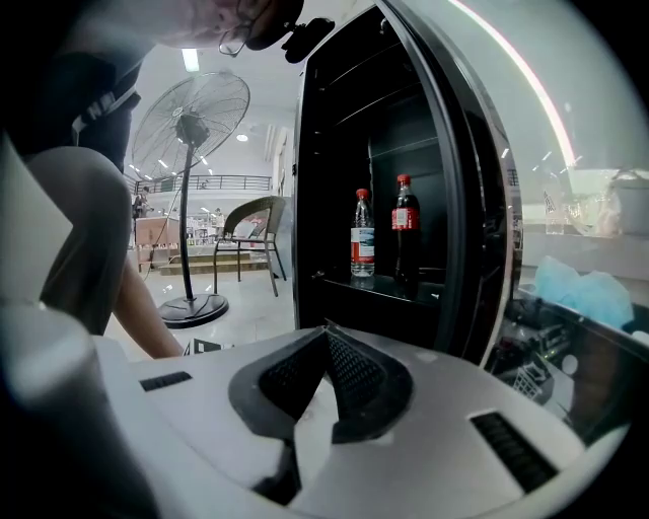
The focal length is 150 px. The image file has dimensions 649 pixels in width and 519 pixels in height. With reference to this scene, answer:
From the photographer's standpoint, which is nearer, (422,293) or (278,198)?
(422,293)

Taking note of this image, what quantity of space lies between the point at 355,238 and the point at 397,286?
15.5cm

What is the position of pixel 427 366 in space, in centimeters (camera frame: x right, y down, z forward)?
(4.7, 5.3, 5.5)

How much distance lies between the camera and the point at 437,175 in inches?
14.56

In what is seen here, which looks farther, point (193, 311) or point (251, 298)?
point (251, 298)

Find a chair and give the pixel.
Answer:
[249, 228]

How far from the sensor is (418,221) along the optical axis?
30.0 centimetres

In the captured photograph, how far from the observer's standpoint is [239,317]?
658 mm

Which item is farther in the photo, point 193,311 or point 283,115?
point 283,115

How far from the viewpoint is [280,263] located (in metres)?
1.511

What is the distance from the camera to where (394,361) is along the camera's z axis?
64mm

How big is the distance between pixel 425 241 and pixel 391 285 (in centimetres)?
22.8

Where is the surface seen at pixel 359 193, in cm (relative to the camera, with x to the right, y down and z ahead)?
(8.5, -16.4, 38.7)

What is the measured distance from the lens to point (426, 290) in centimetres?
26.3

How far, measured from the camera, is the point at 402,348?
0.073 meters

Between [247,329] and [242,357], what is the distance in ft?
2.088

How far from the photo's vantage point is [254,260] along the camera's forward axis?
6.586 ft

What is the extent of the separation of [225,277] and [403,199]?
1.819 meters
